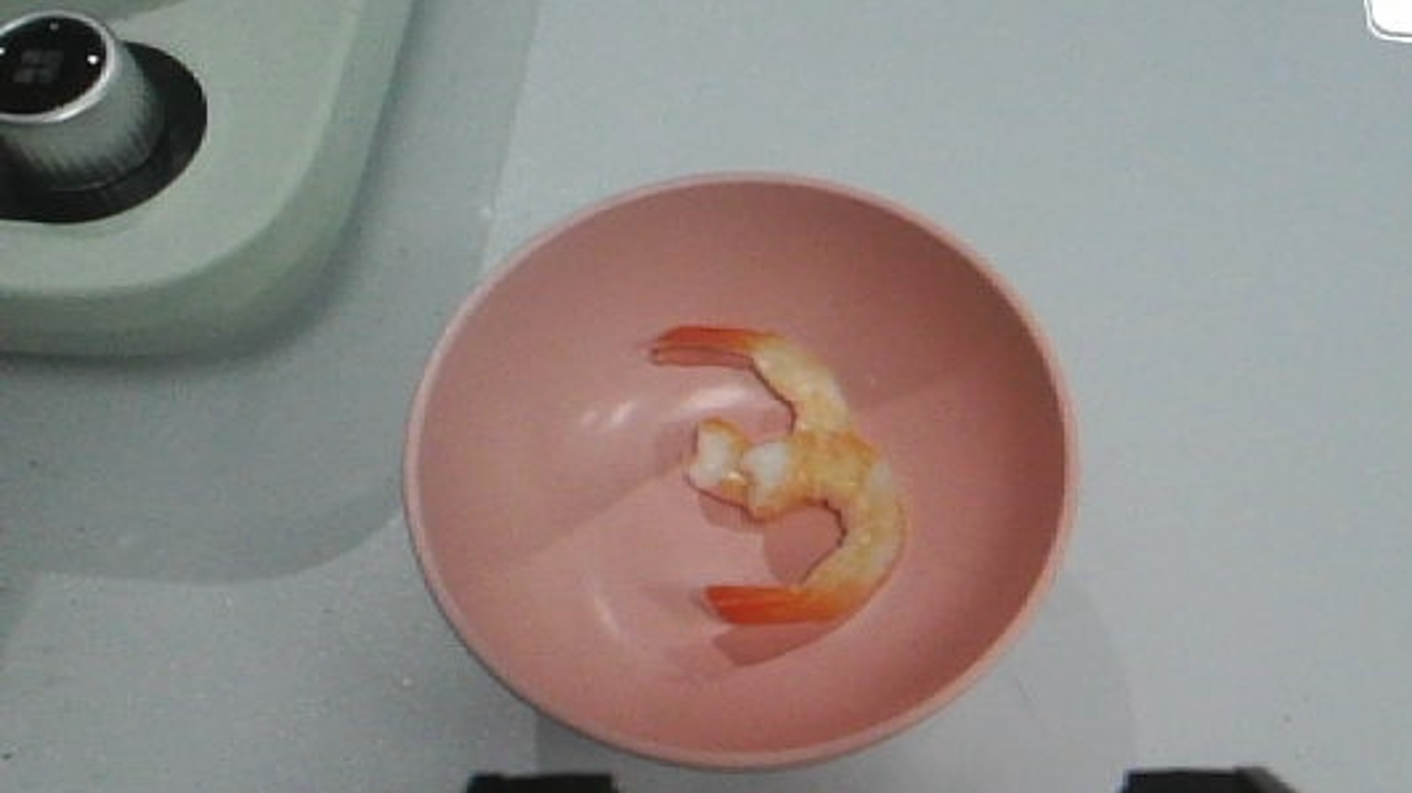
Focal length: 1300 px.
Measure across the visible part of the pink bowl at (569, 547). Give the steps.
True size ~ 13.6 cm
Opposite edges: (407, 472), (1076, 472)
Apparent size = 1076 - 407 = 669 px
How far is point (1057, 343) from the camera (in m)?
0.35
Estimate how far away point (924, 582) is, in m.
0.30
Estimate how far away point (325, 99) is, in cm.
30.2
